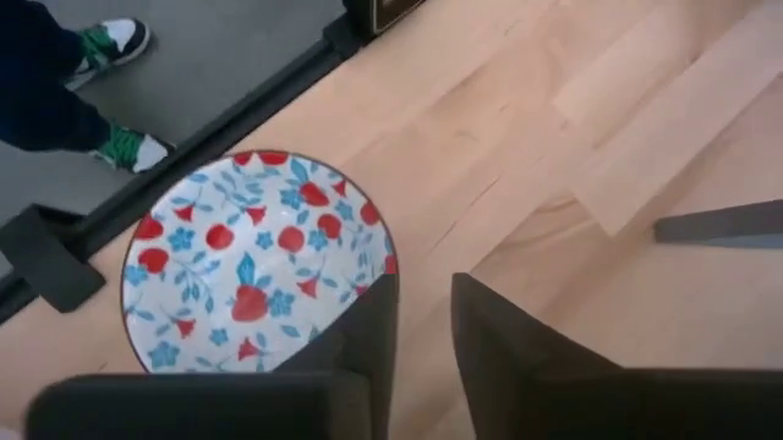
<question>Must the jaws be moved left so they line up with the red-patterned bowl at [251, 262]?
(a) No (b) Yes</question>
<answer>b</answer>
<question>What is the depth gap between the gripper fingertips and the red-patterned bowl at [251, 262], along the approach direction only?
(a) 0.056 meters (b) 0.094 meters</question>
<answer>b</answer>
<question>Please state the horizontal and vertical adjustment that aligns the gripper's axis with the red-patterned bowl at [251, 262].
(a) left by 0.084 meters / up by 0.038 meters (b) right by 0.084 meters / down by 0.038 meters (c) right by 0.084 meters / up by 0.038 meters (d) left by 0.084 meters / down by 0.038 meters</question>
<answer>d</answer>
